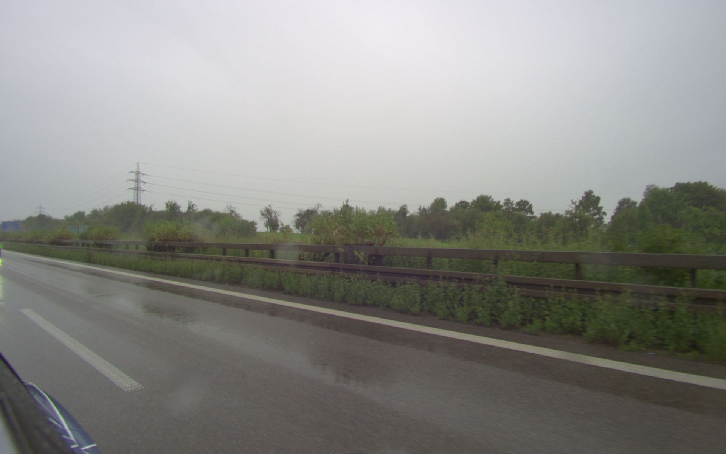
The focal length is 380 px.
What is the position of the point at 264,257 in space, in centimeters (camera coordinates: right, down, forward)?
(-309, 102, 1257)

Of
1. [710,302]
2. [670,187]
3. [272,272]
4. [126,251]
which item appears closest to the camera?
[710,302]

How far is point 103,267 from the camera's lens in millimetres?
17864

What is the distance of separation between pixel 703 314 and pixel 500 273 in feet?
8.33

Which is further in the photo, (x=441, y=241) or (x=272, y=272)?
(x=272, y=272)

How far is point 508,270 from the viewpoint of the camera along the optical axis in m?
6.86

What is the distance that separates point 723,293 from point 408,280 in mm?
4449

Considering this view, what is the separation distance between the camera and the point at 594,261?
5693 mm

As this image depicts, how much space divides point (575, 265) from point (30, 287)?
1407 centimetres

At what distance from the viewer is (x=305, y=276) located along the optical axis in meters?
9.38

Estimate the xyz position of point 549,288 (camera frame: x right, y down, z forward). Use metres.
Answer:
(2.98, 0.95, 5.83)

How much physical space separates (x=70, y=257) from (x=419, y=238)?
77.1 feet

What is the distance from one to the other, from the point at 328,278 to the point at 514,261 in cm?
404

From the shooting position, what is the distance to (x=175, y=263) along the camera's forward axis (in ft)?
45.0

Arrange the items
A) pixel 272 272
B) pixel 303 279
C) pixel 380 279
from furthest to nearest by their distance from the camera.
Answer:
pixel 272 272, pixel 303 279, pixel 380 279

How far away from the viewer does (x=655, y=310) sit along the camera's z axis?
484 cm

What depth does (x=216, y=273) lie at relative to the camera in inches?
470

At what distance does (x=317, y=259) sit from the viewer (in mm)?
9745

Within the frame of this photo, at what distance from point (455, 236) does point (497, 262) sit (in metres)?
1.94

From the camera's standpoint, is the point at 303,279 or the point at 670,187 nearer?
the point at 303,279

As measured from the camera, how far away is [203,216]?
6862 centimetres

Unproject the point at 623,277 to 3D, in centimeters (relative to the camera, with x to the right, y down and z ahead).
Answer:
(406, 77, 576)

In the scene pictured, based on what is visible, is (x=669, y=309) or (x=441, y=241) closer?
(x=669, y=309)
